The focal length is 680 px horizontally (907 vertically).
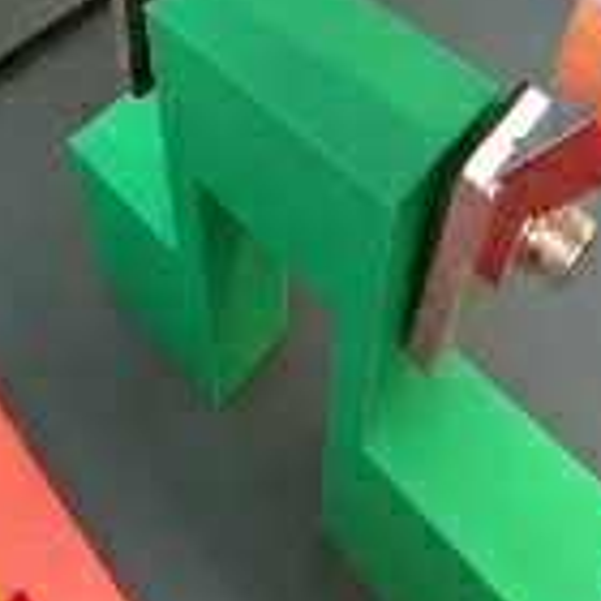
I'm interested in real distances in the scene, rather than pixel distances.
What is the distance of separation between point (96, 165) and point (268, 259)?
53mm

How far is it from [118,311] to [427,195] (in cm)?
13.4

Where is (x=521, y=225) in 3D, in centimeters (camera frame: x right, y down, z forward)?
(3.7, -0.9, 11.6)

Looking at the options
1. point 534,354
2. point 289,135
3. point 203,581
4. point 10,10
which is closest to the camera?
point 289,135

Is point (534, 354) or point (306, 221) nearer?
point (306, 221)

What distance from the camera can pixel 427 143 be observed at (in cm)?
11.1

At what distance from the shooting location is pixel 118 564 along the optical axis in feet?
0.58

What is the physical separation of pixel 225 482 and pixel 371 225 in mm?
99

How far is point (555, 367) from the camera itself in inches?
8.34

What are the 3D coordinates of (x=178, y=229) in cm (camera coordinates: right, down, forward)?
(-3.0, -1.3, 16.3)

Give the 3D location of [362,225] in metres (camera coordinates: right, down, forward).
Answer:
(0.010, -0.009, 0.111)

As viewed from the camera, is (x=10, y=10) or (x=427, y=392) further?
(x=10, y=10)

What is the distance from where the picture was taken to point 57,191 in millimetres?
244

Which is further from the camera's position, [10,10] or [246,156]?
[10,10]

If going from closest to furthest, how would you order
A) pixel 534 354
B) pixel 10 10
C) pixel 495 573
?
pixel 495 573 < pixel 534 354 < pixel 10 10

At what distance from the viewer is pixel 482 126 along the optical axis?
0.12 metres

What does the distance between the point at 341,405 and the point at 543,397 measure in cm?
8.9

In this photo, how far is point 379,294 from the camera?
0.12 metres

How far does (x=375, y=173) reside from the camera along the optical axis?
0.352 feet

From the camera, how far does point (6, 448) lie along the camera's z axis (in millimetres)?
132

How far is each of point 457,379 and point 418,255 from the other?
4.0cm

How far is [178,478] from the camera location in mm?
190
